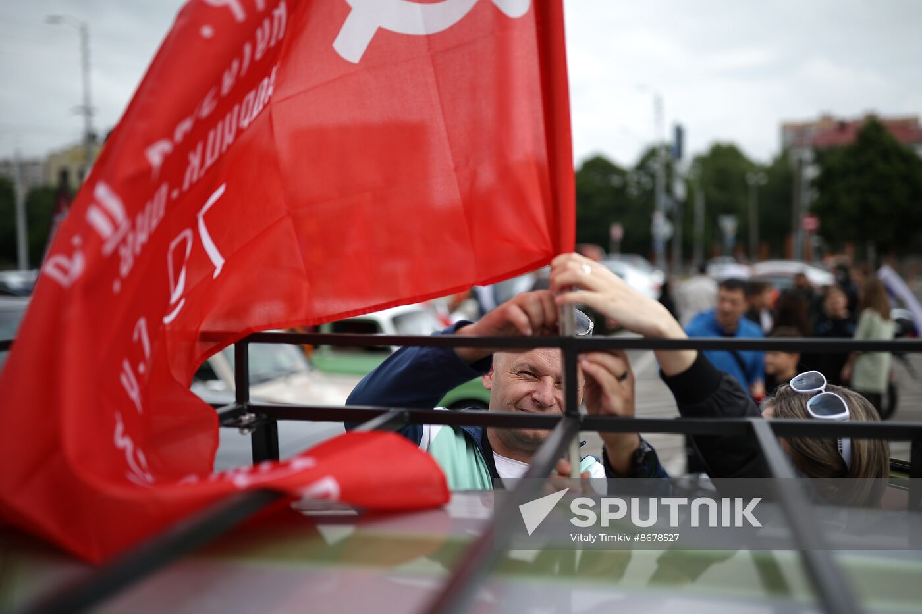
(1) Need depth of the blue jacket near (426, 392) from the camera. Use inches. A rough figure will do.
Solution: roughly 78 in
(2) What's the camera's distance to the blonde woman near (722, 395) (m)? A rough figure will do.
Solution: roughly 1.68 m
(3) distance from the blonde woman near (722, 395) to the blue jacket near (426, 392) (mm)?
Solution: roughly 565 mm
